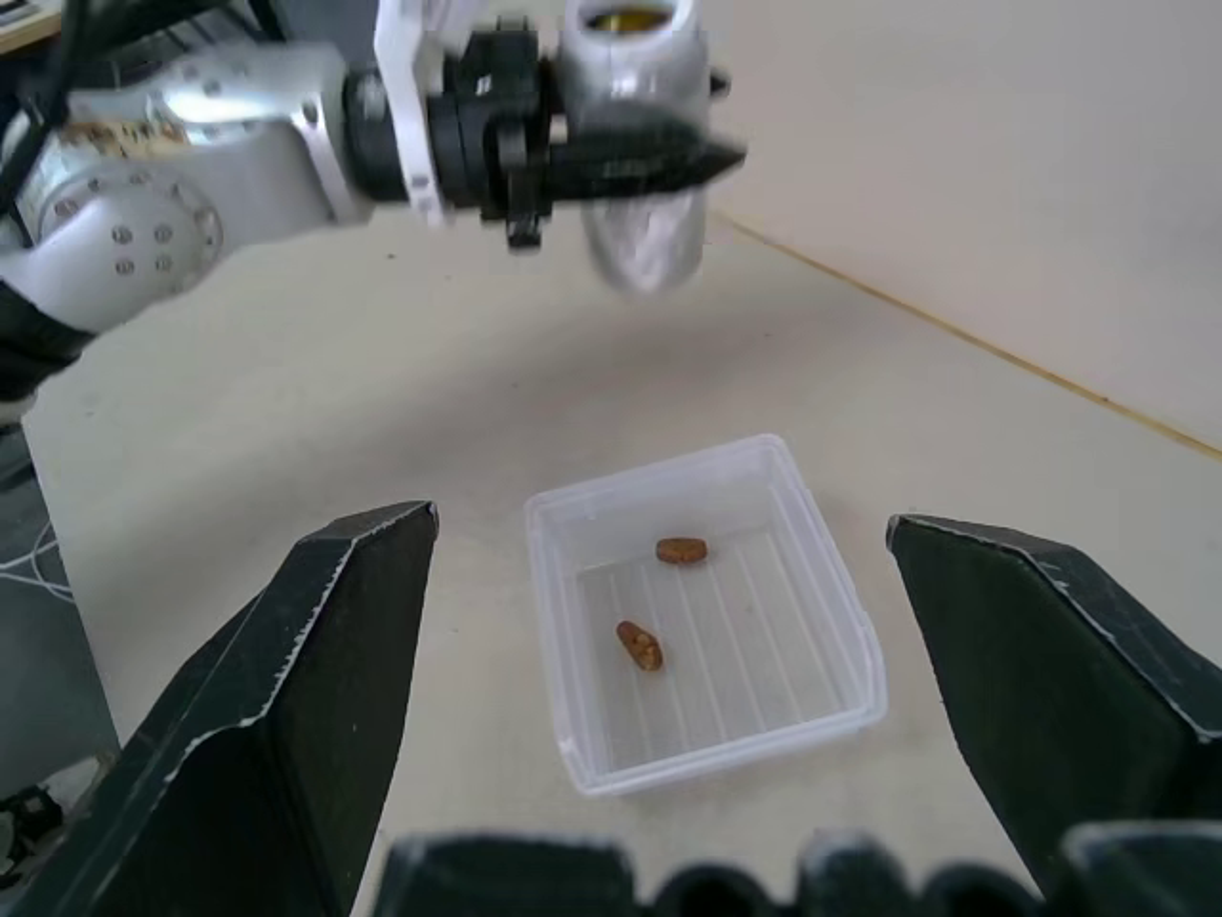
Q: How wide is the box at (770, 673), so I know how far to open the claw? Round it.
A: 10 centimetres.
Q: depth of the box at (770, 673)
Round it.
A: 27 centimetres.
